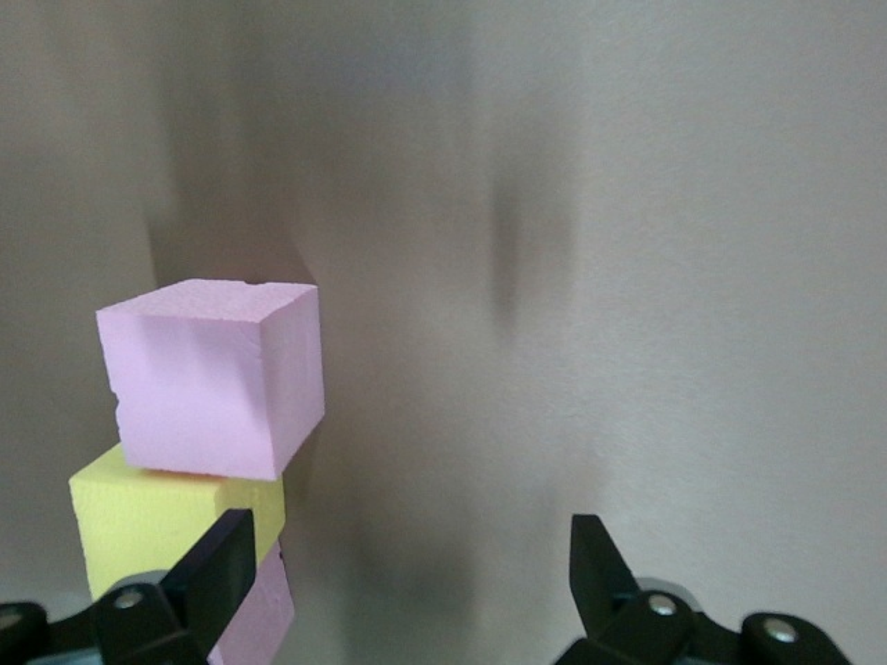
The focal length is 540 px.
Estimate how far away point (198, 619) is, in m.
0.12
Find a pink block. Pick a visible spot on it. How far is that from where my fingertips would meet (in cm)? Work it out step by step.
Where the fingertips would meet: pixel (414, 541), depth ≈ 16.4 cm
Pink block: pixel (214, 360), depth ≈ 18.0 cm
Ahead = object depth - fingertip depth = 18.0 - 16.4 = 1.6 cm
Right of the fingertips ≈ -6.8 cm
Down from the fingertips ≈ -5.5 cm
Straight-line distance = sqrt(ahead^2 + right^2 + down^2) = sqrt(1.6^2 + (-6.8)^2 + (-5.5)^2) = 8.9 cm
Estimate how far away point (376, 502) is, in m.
0.26
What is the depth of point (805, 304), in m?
0.21
